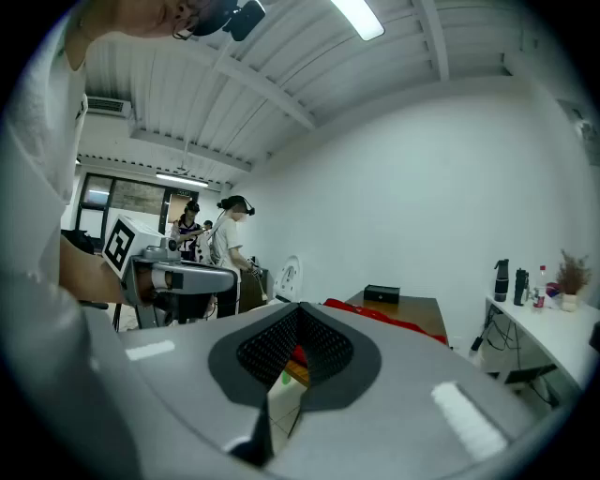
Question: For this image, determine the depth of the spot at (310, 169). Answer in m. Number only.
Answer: 1.64

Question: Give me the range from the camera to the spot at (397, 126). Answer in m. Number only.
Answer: 0.94

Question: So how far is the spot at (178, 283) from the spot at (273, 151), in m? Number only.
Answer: 2.77

